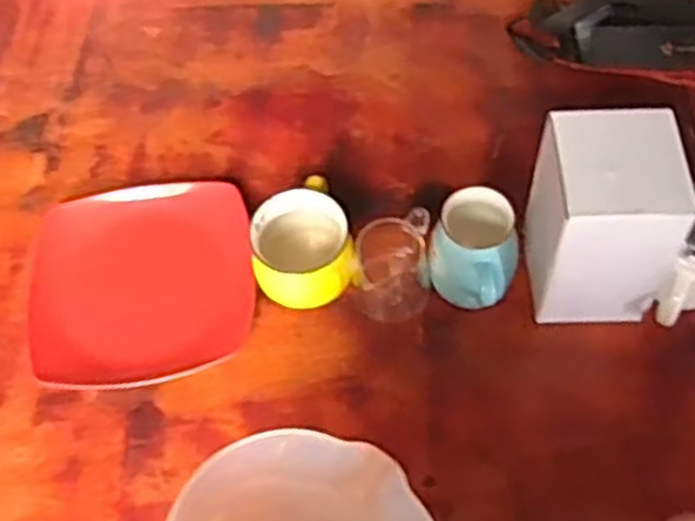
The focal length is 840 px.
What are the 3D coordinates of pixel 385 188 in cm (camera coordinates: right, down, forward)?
(4.3, -7.8, 88.7)

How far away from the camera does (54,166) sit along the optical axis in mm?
937

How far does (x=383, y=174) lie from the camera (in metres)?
0.894

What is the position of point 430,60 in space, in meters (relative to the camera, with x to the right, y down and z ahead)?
(0.100, -0.238, 0.973)

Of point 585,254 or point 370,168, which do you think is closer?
point 585,254

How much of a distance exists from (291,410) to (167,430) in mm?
110

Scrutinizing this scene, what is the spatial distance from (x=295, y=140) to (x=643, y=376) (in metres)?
0.439

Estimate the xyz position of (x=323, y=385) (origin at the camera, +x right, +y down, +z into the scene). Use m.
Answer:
(-0.018, 0.112, 0.798)

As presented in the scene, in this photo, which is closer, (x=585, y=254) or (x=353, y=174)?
(x=585, y=254)

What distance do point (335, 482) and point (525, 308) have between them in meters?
0.414

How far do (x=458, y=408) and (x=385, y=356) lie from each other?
8.4 centimetres

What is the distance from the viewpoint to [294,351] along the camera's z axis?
2.676 ft

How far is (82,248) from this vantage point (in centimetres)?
84.6

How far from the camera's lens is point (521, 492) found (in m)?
0.745

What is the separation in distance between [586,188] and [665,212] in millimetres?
64

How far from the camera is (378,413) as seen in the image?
0.781 metres

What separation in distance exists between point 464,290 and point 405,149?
0.213 m

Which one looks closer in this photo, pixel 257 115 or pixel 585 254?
pixel 585 254

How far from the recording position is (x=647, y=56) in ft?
3.097

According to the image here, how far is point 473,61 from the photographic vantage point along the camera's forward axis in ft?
3.164

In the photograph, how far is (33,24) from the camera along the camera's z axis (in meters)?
1.041
